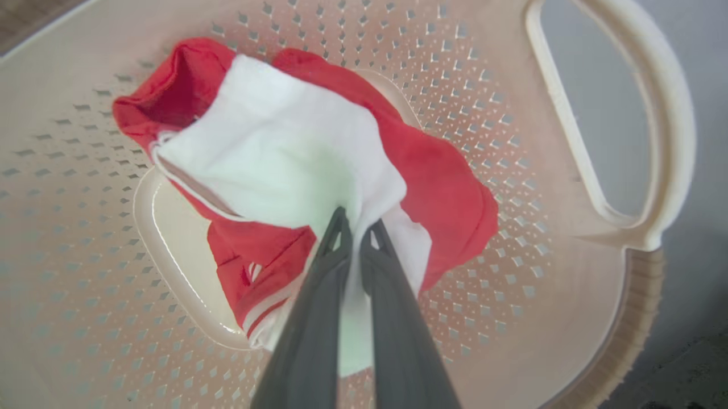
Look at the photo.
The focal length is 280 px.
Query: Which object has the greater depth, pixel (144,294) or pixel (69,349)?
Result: Pixel (144,294)
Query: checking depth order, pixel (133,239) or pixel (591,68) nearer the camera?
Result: Pixel (133,239)
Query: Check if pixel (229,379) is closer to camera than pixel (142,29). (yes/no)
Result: No
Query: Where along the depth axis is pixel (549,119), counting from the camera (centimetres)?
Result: Approximately 13.1 cm
